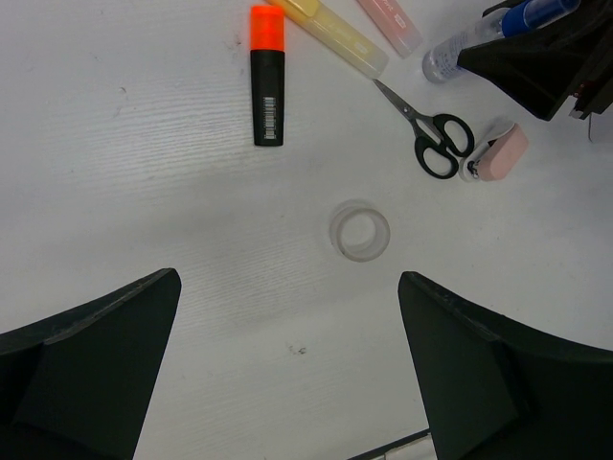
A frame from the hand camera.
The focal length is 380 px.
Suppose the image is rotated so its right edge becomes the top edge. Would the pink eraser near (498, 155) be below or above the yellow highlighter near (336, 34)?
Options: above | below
above

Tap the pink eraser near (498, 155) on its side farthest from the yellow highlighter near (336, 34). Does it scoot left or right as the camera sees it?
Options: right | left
left

